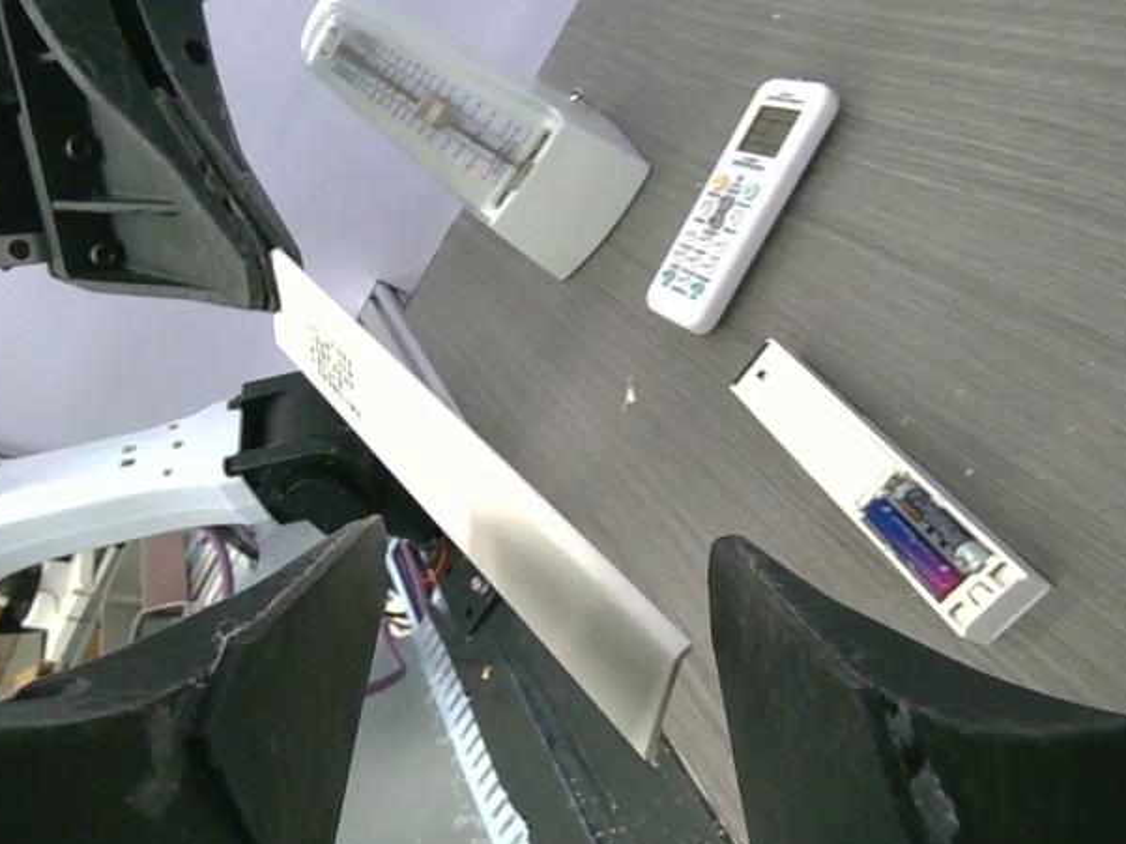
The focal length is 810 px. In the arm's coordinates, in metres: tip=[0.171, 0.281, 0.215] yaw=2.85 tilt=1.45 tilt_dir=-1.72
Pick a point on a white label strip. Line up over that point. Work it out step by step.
White label strip: at (603, 627)
Spot straight below the gripper: (543, 543)
Gap right in the image ≈ 0.017 m
Gap up in the image ≈ -0.020 m
Image right, in the arm's axes = (cos(yaw), sin(yaw)) = (cos(2.85), sin(2.85)) = (-0.958, 0.287)
Image up, in the arm's axes = (-sin(yaw), cos(yaw)) = (-0.287, -0.958)
Move = gap right * image right + gap up * image up = 0.017 * (-0.958, 0.287) + (-0.020) * (-0.287, -0.958) = (-0.011, 0.024) m
Goal = tip + move = (0.171, 0.281) + (-0.011, 0.024) = (0.160, 0.305) m
Distance to move = sqrt((-0.011)^2 + 0.024^2) = 0.026 m
Lined up before the move (within 0.02 m)? 0.026 >= 0.02, so no
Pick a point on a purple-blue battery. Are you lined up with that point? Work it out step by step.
Purple-blue battery: at (895, 528)
Spot straight below the gripper: (543, 543)
Gap right in the image ≈ -0.016 m (as if seen from straight overhead; perspective puts the point's pixel right of the landing spot)
Gap up in the image ≈ 0.059 m
Image right, in the arm's axes = (cos(yaw), sin(yaw)) = (cos(2.85), sin(2.85)) = (-0.958, 0.287)
Image up, in the arm's axes = (-sin(yaw), cos(yaw)) = (-0.287, -0.958)
Move = gap right * image right + gap up * image up = -0.016 * (-0.958, 0.287) + 0.059 * (-0.287, -0.958) = (-0.002, -0.061) m
Goal = tip + move = (0.171, 0.281) + (-0.002, -0.061) = (0.169, 0.220) m
Distance to move = sqrt((-0.002)^2 + (-0.061)^2) = 0.061 m
Lined up (within 0.02 m)? 0.061 >= 0.02, so no
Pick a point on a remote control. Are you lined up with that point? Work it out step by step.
Remote control: at (790, 116)
Spot straight below the gripper: (543, 543)
Gap right in the image ≈ -0.019 m (as if seen from straight overhead; perspective puts the point's pixel right of the landing spot)
Gap up in the image ≈ 0.273 m
Image right, in the arm's axes = (cos(yaw), sin(yaw)) = (cos(2.85), sin(2.85)) = (-0.958, 0.287)
Image up, in the arm's axes = (-sin(yaw), cos(yaw)) = (-0.287, -0.958)
Move = gap right * image right + gap up * image up = -0.019 * (-0.958, 0.287) + 0.273 * (-0.287, -0.958) = (-0.060, -0.267) m
Goal = tip + move = (0.171, 0.281) + (-0.060, -0.267) = (0.111, 0.014) m
Distance to move = sqrt((-0.060)^2 + (-0.267)^2) = 0.274 m
Lined up (within 0.02 m)? 0.274 >= 0.02, so no
